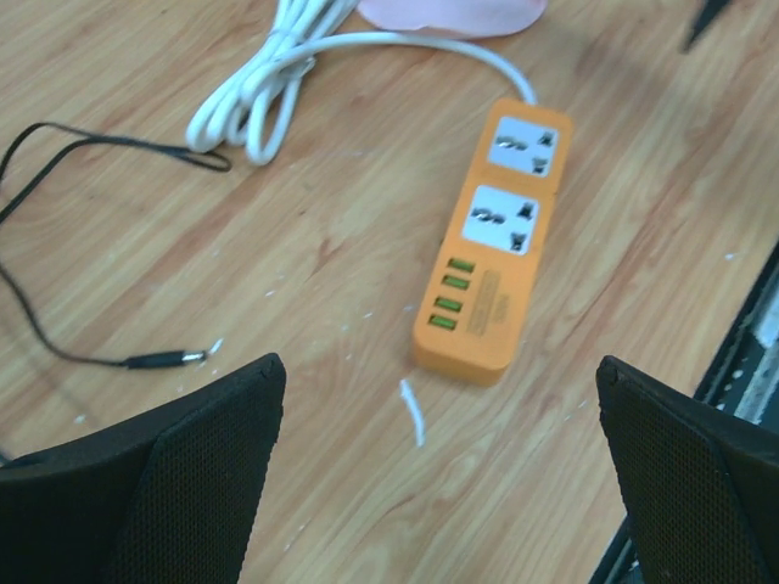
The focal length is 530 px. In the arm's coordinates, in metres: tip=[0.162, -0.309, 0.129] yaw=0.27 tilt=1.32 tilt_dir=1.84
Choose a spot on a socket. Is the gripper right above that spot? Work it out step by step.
Socket: pixel (498, 243)
Going straight down, the gripper lands at: (432, 440)
Error right in the image ~ 0.029 m
Error up in the image ~ 0.091 m
Image right, in the arm's axes = (cos(yaw), sin(yaw)) = (cos(0.27), sin(0.27)) = (0.964, 0.267)
Image up, in the arm's axes = (-sin(yaw), cos(yaw)) = (-0.267, 0.964)
Move = error right * image right + error up * image up = 0.029 * (0.964, 0.267) + 0.091 * (-0.267, 0.964) = (0.004, 0.095) m
New position = tip + move = (0.162, -0.309) + (0.004, 0.095) = (0.166, -0.214) m
Length of the move = sqrt(0.004**2 + 0.095**2) = 0.095 m
Lined up (within 0.02 m)? 0.095 >= 0.02, so no
